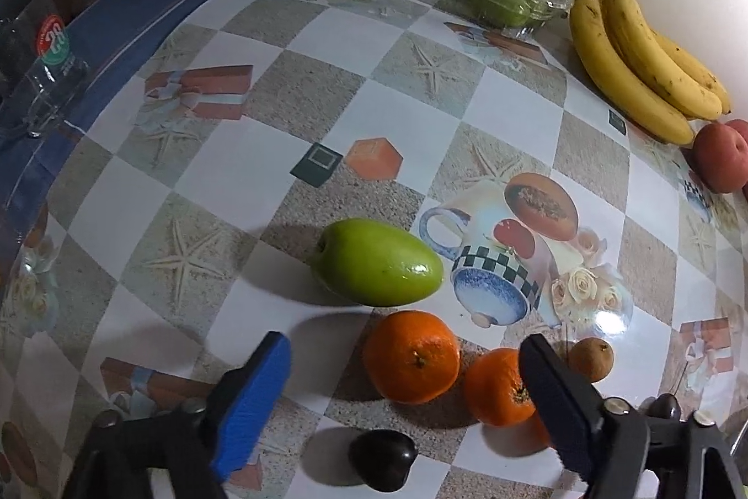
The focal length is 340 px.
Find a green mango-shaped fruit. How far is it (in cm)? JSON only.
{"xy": [377, 261], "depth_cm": 13.2}
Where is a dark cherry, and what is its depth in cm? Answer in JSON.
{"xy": [383, 452], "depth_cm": 11.9}
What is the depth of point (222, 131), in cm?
17.7
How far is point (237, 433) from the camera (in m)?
0.07
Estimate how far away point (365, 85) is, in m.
0.20
